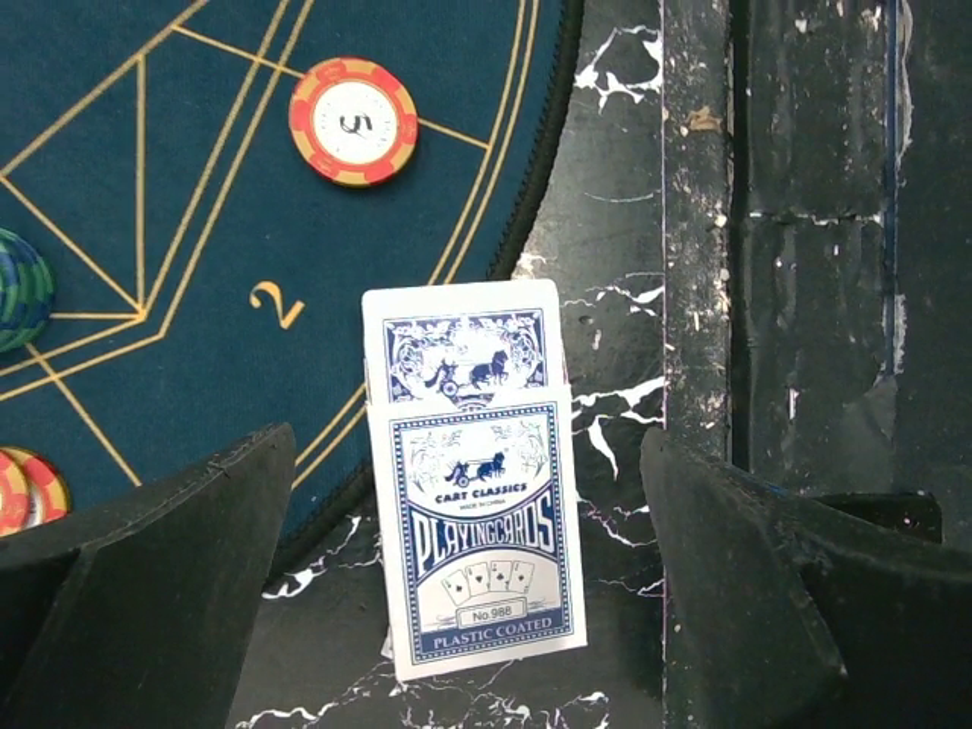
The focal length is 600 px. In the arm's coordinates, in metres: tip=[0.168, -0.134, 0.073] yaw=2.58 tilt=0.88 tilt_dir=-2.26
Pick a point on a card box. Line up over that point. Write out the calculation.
Card box: pixel (474, 501)
Going straight down, the gripper lands at: (450, 427)
Error right in the picture ≈ 0.008 m
Error up in the picture ≈ -0.024 m
Picture right, in the arm's axes = (cos(yaw), sin(yaw)) = (cos(2.58), sin(2.58)) = (-0.846, 0.533)
Picture up, in the arm's axes = (-sin(yaw), cos(yaw)) = (-0.533, -0.846)
Move = error right × picture right + error up × picture up = 0.008 × (-0.846, 0.533) + (-0.024) × (-0.533, -0.846) = (0.006, 0.025) m
New position = tip + move = (0.168, -0.134) + (0.006, 0.025) = (0.174, -0.109) m
Length of the move = √(0.006² + 0.025²) = 0.026 m
Already lined up (within 0.02 m)? 0.026 ≥ 0.02, so no
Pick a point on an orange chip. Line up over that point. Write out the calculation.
Orange chip: pixel (354, 120)
Going straight down, the gripper lands at: (450, 427)
Error right in the picture ≈ -0.031 m
Error up in the picture ≈ 0.098 m
Picture right, in the arm's axes = (cos(yaw), sin(yaw)) = (cos(2.58), sin(2.58)) = (-0.846, 0.533)
Picture up, in the arm's axes = (-sin(yaw), cos(yaw)) = (-0.533, -0.846)
Move = error right × picture right + error up × picture up = -0.031 × (-0.846, 0.533) + 0.098 × (-0.533, -0.846) = (-0.026, -0.099) m
New position = tip + move = (0.168, -0.134) + (-0.026, -0.099) = (0.142, -0.233) m
Length of the move = √((-0.026)² + (-0.099)²) = 0.102 m
Already lined up (within 0.02 m)? 0.102 ≥ 0.02, so no
